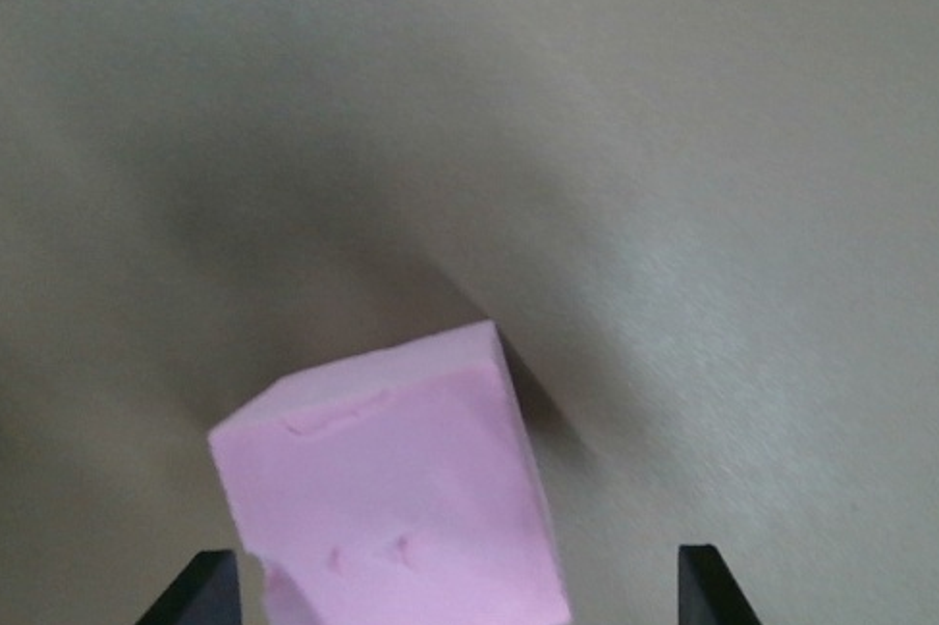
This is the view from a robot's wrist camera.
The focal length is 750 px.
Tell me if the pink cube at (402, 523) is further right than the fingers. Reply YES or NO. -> NO
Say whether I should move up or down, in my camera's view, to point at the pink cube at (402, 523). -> up
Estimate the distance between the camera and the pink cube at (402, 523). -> about 147 millimetres
